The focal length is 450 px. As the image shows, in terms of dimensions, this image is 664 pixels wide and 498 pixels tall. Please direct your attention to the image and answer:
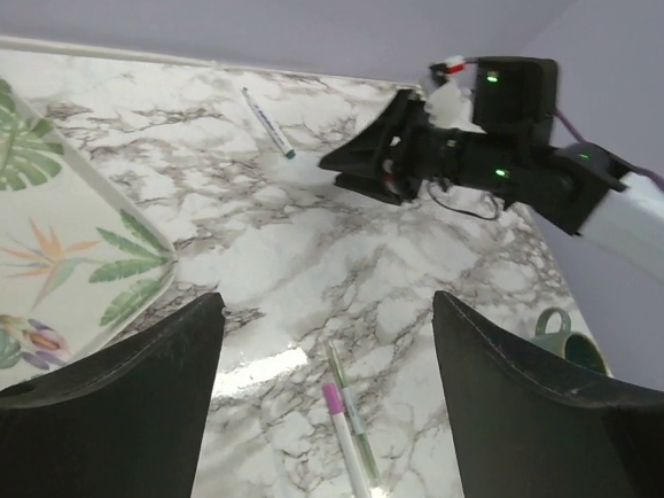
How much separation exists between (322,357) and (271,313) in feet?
0.240

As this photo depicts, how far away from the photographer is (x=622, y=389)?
2.68 inches

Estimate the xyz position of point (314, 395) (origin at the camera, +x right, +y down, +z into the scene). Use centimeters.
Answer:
(-1.7, 15.0, 46.3)

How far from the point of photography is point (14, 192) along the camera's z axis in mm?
399

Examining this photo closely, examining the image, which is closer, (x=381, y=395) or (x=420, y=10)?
(x=381, y=395)

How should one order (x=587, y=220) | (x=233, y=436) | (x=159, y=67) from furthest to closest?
(x=159, y=67) > (x=233, y=436) > (x=587, y=220)

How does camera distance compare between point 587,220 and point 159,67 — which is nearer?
point 587,220

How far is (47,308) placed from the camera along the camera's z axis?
375 mm

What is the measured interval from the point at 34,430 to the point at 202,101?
0.540 metres

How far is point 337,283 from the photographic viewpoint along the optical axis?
20.99 inches

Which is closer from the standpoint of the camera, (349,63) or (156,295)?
(156,295)

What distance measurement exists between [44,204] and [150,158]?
0.378 ft

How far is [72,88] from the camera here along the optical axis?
0.474m

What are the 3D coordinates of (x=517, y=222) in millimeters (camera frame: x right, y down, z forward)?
(325, -47, 772)

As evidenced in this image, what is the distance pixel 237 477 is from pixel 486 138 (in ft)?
1.260

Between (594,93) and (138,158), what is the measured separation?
72.0 centimetres

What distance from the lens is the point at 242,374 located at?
436 mm

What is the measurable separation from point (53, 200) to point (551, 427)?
0.456 m

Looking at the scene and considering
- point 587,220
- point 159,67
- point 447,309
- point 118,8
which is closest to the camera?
point 447,309

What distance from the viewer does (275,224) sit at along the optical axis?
52.6 centimetres

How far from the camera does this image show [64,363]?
36.6 cm

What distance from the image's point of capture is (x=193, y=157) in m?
0.510

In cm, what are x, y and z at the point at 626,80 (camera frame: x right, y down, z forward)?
(47.4, -27.0, 69.9)
